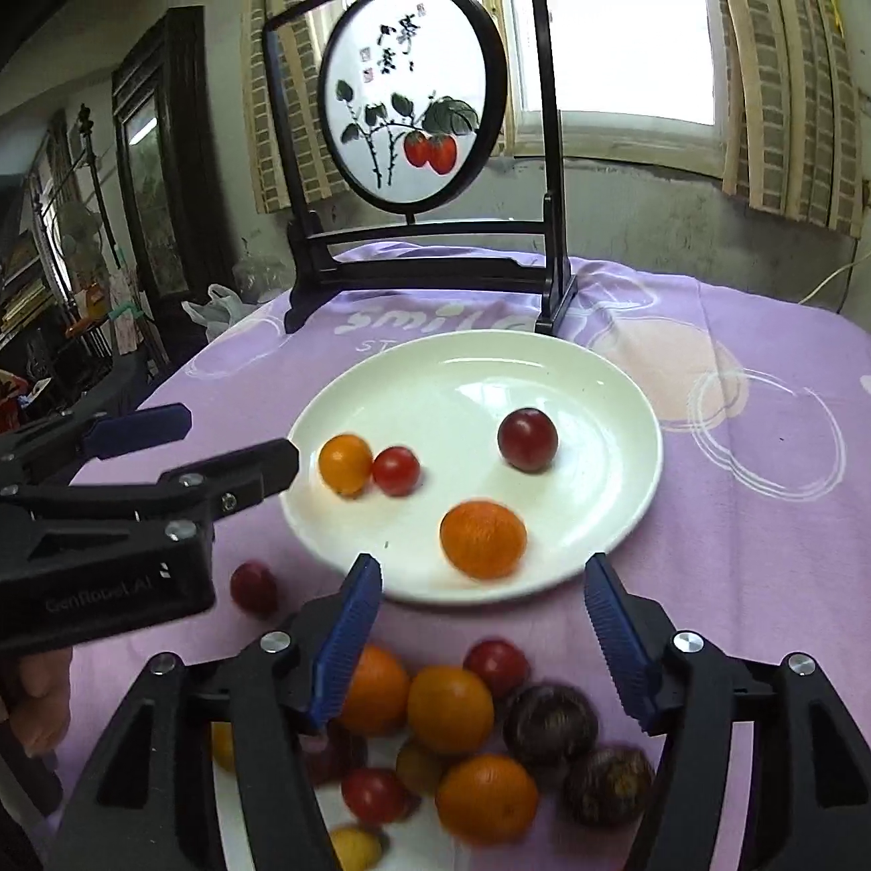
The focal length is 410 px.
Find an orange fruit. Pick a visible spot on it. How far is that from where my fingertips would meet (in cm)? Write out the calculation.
Where the fingertips would meet: pixel (487, 570), depth ≈ 12.9 cm
Orange fruit: pixel (483, 537), depth ≈ 19.7 cm
Forward = object depth - fingertip depth = 19.7 - 12.9 = 6.8 cm
Right of the fingertips ≈ -0.1 cm
Down from the fingertips ≈ 0.2 cm
Straight-line distance = √(forward² + right² + down²) = √(6.8² + (-0.1)² + 0.2²) = 6.8 cm
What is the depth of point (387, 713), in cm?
14.7
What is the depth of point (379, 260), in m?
0.477
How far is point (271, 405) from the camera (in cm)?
36.4
